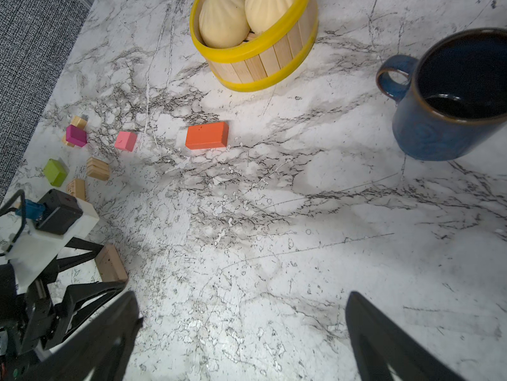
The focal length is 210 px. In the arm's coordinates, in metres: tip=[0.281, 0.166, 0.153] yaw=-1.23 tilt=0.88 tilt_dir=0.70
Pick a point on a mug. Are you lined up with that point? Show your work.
Mug: pixel (478, 78)
Going straight down, the gripper lands at: (294, 281)
Offset right in the image ≈ 0.157 m
Offset up in the image ≈ 0.136 m
Image right, in the arm's axes = (cos(yaw), sin(yaw)) = (cos(-1.23), sin(-1.23)) = (0.334, -0.942)
Image up, in the arm's axes = (-sin(yaw), cos(yaw)) = (0.942, 0.334)
Move = offset right × image right + offset up × image up = 0.157 × (0.334, -0.942) + 0.136 × (0.942, 0.334) = (0.181, -0.102) m
Goal = tip + move = (0.281, 0.166) + (0.181, -0.102) = (0.462, 0.064) m
Length of the move = √(0.181² + (-0.102)²) = 0.208 m
Lined up (within 0.02 m)? 0.208 ≥ 0.02, so no
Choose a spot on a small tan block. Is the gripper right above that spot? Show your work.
Small tan block: pixel (109, 262)
Going straight down, the gripper lands at: (294, 281)
Offset right in the image ≈ -0.258 m
Offset up in the image ≈ 0.017 m
Image right, in the arm's axes = (cos(yaw), sin(yaw)) = (cos(-1.23), sin(-1.23)) = (0.334, -0.942)
Image up, in the arm's axes = (-sin(yaw), cos(yaw)) = (0.942, 0.334)
Move = offset right × image right + offset up × image up = -0.258 × (0.334, -0.942) + 0.017 × (0.942, 0.334) = (-0.070, 0.249) m
Goal = tip + move = (0.281, 0.166) + (-0.070, 0.249) = (0.211, 0.415) m
Length of the move = √((-0.070)² + 0.249²) = 0.259 m
Lined up (within 0.02 m)? 0.259 ≥ 0.02, so no
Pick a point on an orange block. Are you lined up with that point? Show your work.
Orange block: pixel (206, 135)
Going straight down, the gripper lands at: (294, 281)
Offset right in the image ≈ -0.103 m
Offset up in the image ≈ 0.170 m
Image right, in the arm's axes = (cos(yaw), sin(yaw)) = (cos(-1.23), sin(-1.23)) = (0.334, -0.942)
Image up, in the arm's axes = (-sin(yaw), cos(yaw)) = (0.942, 0.334)
Move = offset right × image right + offset up × image up = -0.103 × (0.334, -0.942) + 0.170 × (0.942, 0.334) = (0.126, 0.154) m
Goal = tip + move = (0.281, 0.166) + (0.126, 0.154) = (0.407, 0.320) m
Length of the move = √(0.126² + 0.154²) = 0.199 m
Lined up (within 0.02 m)? 0.199 ≥ 0.02, so no
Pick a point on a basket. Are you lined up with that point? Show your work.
Basket: pixel (250, 66)
Going straight down, the gripper lands at: (294, 281)
Offset right in the image ≈ -0.027 m
Offset up in the image ≈ 0.228 m
Image right, in the arm's axes = (cos(yaw), sin(yaw)) = (cos(-1.23), sin(-1.23)) = (0.334, -0.942)
Image up, in the arm's axes = (-sin(yaw), cos(yaw)) = (0.942, 0.334)
Move = offset right × image right + offset up × image up = -0.027 × (0.334, -0.942) + 0.228 × (0.942, 0.334) = (0.206, 0.102) m
Goal = tip + move = (0.281, 0.166) + (0.206, 0.102) = (0.487, 0.268) m
Length of the move = √(0.206² + 0.102²) = 0.230 m
Lined up (within 0.02 m)? 0.230 ≥ 0.02, so no
